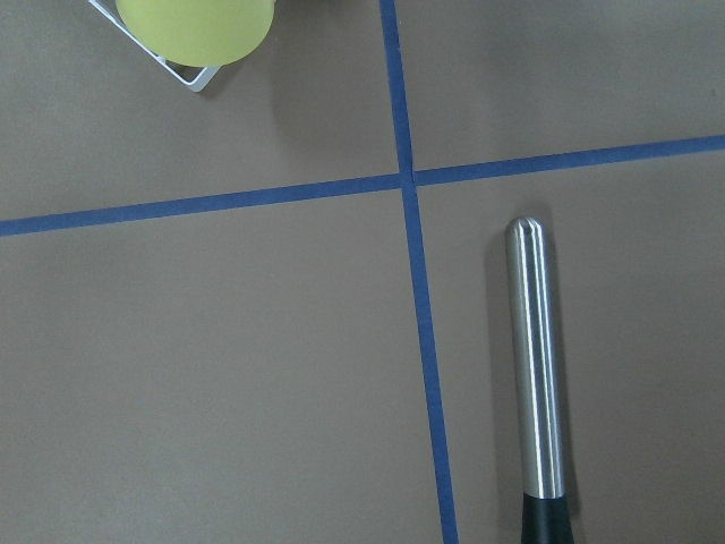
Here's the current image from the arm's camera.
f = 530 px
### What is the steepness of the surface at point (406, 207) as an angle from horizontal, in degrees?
0 degrees

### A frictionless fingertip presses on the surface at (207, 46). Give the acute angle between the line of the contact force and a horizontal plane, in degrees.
23 degrees

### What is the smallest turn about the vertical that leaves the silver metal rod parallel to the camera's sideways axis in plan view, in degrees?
86 degrees

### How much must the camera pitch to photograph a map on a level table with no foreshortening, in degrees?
1 degree

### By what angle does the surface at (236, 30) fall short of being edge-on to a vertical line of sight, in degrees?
16 degrees

